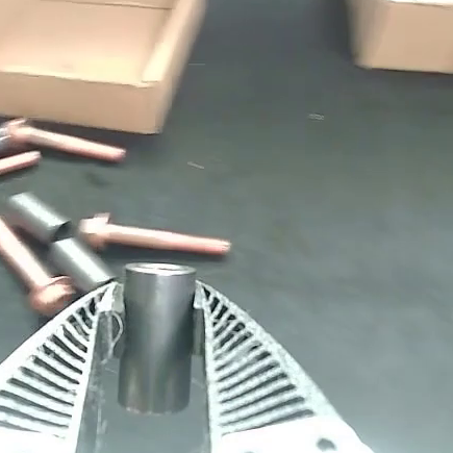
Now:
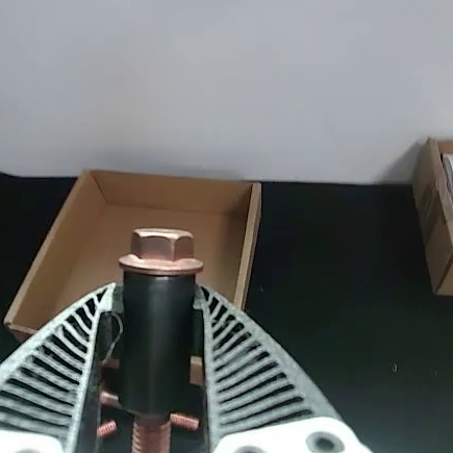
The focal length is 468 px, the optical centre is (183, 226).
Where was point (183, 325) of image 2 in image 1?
moved
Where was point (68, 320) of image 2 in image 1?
on the gripper
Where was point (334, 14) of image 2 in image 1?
out of view
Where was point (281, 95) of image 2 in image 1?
out of view
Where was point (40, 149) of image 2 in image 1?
out of view
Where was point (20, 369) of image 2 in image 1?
on the gripper
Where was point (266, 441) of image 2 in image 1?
on the gripper
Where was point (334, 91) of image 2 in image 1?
out of view
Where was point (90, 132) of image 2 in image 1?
out of view
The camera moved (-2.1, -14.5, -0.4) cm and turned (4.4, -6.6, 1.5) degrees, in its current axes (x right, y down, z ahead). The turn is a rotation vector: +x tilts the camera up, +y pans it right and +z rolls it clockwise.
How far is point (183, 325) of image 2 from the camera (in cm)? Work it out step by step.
Match in image 1: it moved, so can't triangulate
Estimated depth ≈ 12.9 cm
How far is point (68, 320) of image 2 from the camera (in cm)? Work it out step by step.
Match in image 1: it moves with the camera, so can't triangulate
Estimated depth ≈ 11.5 cm
